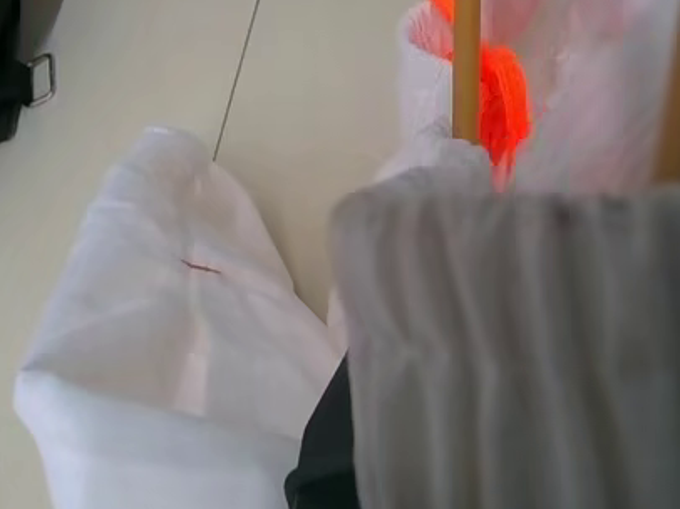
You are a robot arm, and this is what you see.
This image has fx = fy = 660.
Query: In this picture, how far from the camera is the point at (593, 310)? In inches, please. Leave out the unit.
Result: 2.3
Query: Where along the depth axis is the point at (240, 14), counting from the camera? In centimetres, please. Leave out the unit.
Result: 34.9
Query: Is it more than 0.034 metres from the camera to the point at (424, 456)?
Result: Yes.
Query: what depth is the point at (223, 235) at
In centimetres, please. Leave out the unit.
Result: 22.6
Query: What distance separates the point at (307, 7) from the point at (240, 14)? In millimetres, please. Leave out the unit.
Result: 44
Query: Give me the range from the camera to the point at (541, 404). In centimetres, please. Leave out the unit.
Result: 6.0
